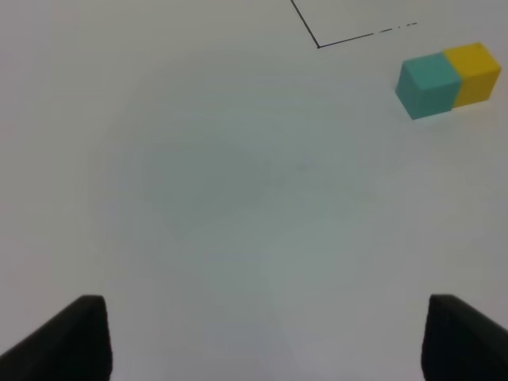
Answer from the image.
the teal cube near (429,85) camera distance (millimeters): 443
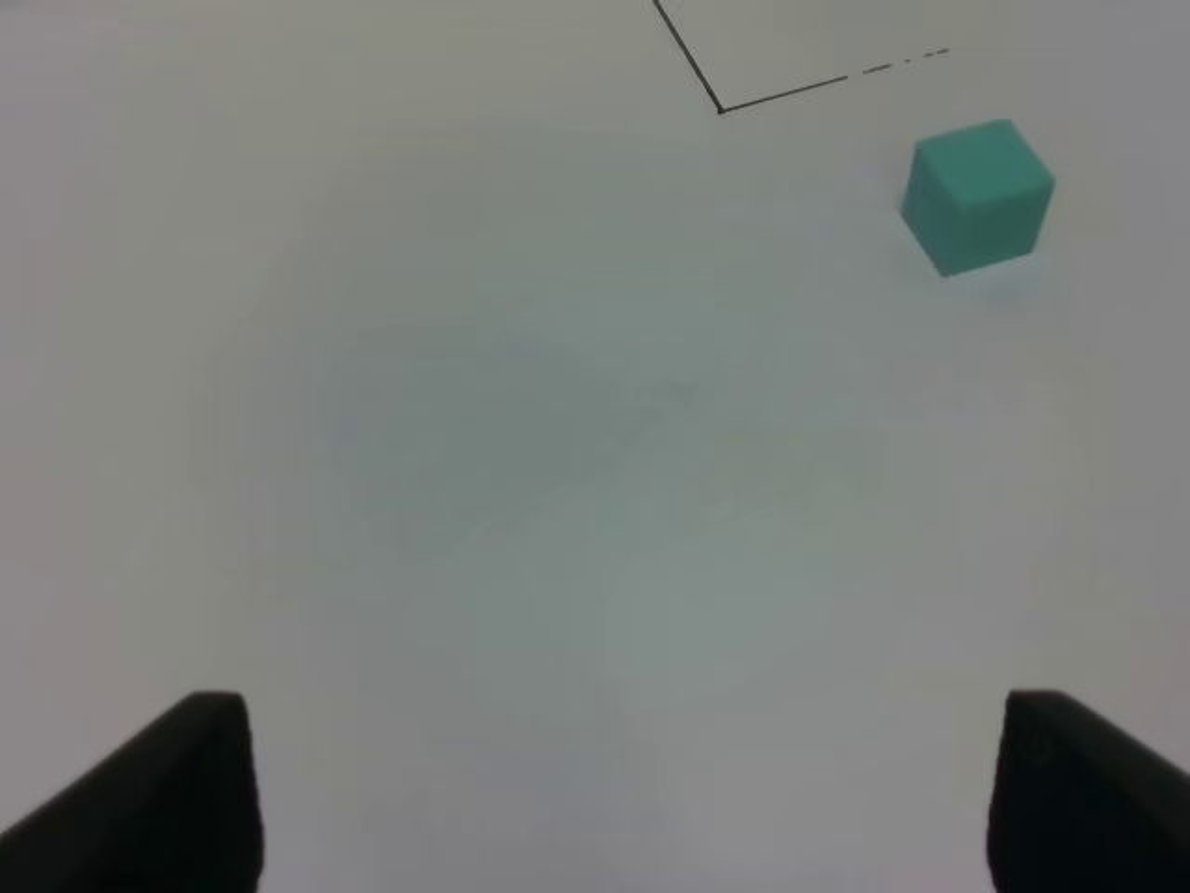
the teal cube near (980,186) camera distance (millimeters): 447
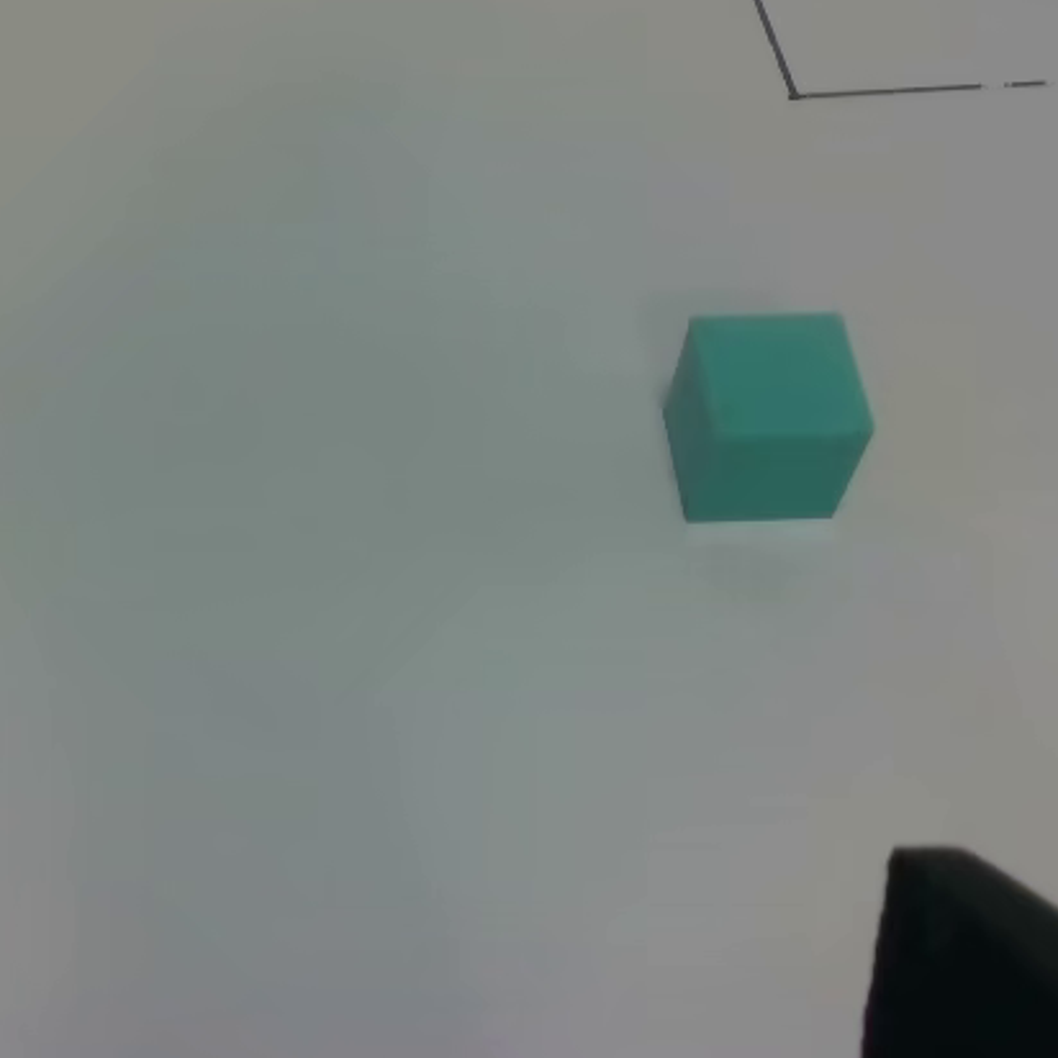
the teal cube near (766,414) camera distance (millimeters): 351
